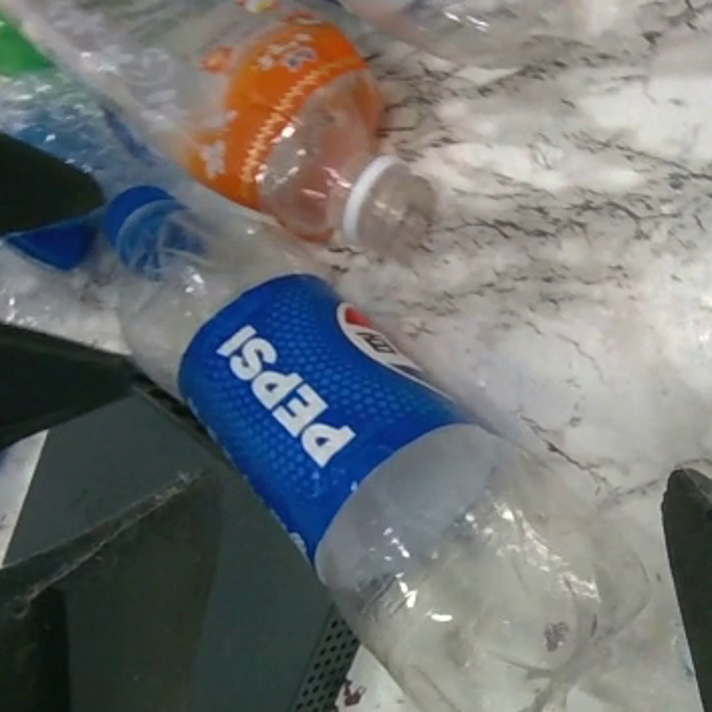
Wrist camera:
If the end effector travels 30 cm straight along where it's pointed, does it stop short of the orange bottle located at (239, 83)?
no
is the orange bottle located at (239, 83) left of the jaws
yes
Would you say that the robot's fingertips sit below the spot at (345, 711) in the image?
no
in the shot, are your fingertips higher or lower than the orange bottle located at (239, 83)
lower
